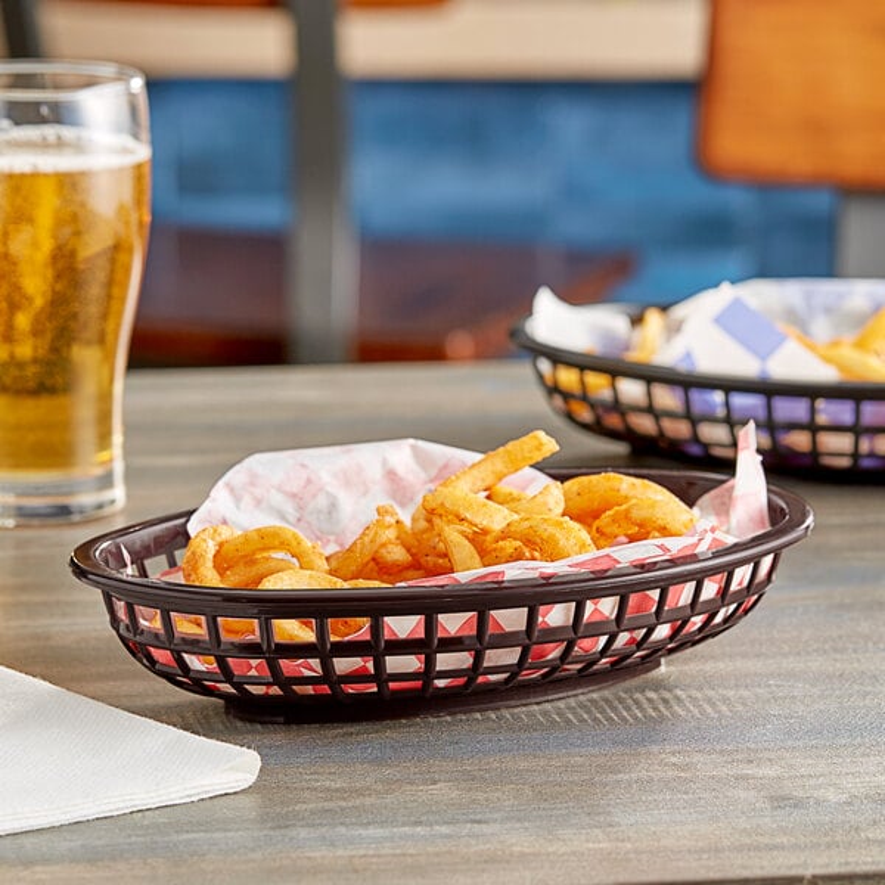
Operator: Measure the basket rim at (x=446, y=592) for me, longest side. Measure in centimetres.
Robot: 23.4 cm
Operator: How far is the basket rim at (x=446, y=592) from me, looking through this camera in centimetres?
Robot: 87.9 cm
